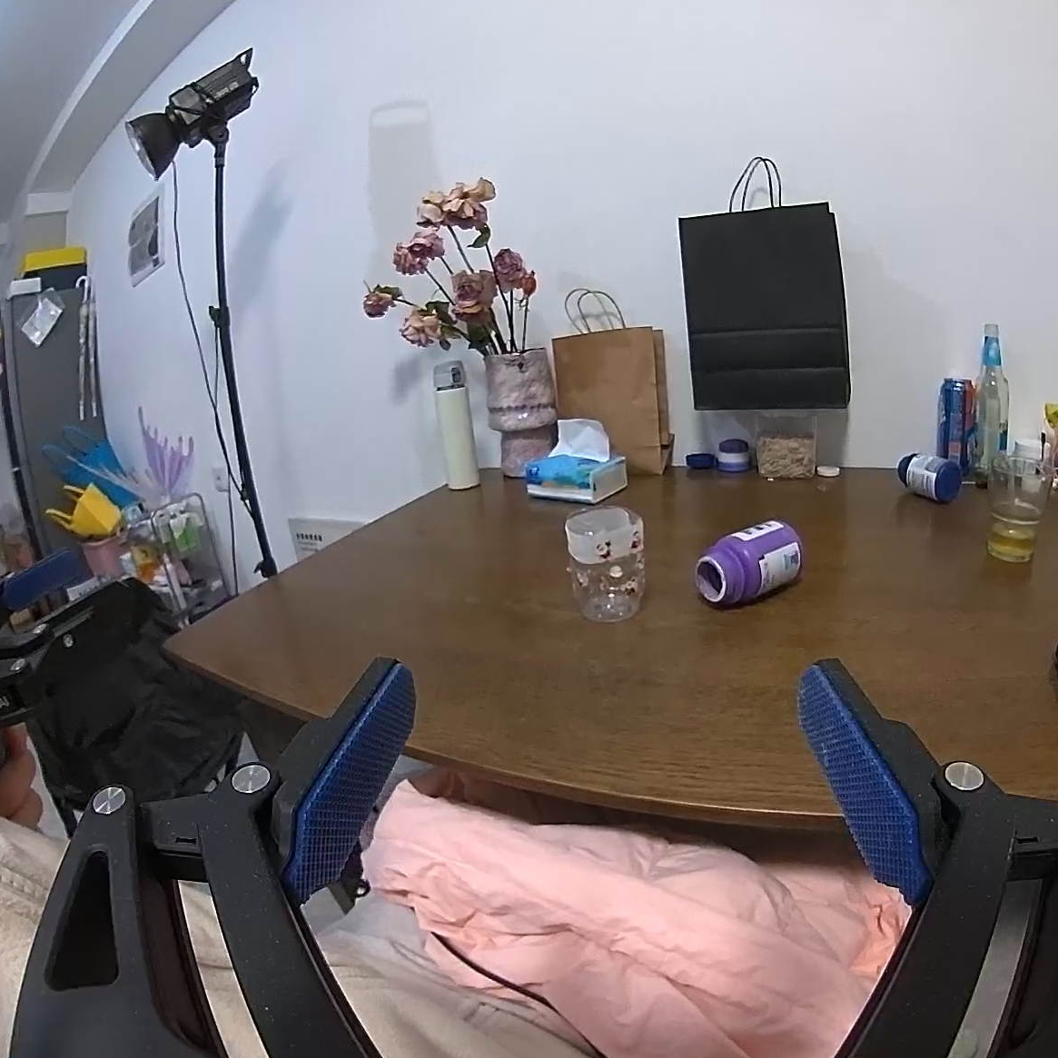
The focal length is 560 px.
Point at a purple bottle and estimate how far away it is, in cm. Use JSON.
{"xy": [759, 558], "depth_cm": 48.4}
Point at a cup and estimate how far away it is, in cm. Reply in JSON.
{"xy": [608, 537], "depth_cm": 46.5}
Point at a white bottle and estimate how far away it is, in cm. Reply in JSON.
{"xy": [451, 398], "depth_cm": 95.9}
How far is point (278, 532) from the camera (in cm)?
154.1
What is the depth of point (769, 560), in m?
0.49
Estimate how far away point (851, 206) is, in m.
0.79
